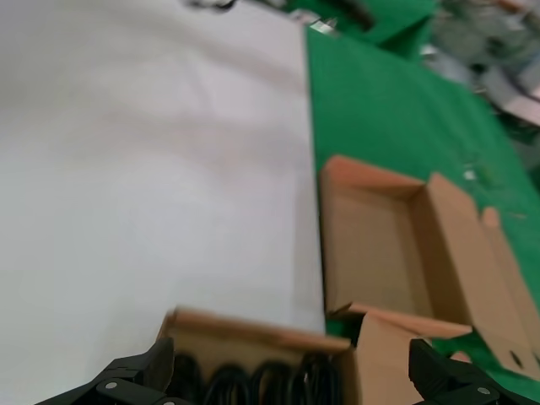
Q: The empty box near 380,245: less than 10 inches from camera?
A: nope
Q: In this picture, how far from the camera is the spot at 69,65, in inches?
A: about 18.7 inches
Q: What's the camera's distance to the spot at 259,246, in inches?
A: about 16.7 inches
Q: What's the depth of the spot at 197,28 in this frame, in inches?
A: about 25.8 inches
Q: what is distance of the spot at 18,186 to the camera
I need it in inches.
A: about 13.8 inches
